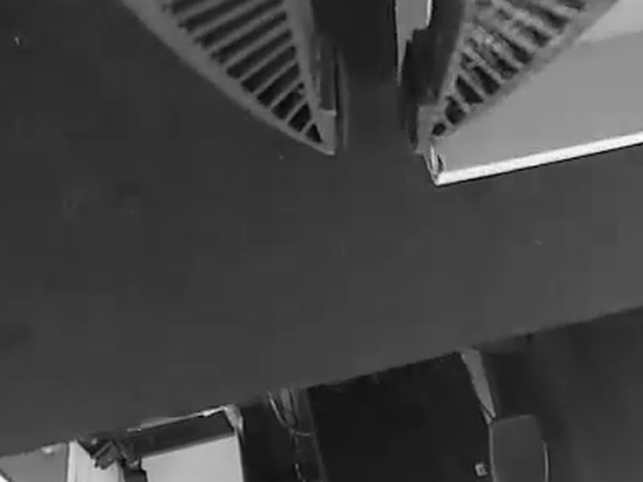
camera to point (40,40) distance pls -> Around 24.4 cm.
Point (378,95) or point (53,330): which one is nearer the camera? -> Point (378,95).
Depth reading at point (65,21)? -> Around 24.1 cm.
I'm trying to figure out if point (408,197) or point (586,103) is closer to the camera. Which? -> Point (586,103).
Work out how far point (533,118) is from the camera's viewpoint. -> Around 26.7 cm.
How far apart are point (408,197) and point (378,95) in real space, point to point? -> Around 5.9 cm.
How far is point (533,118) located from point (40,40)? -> Around 16.8 cm.
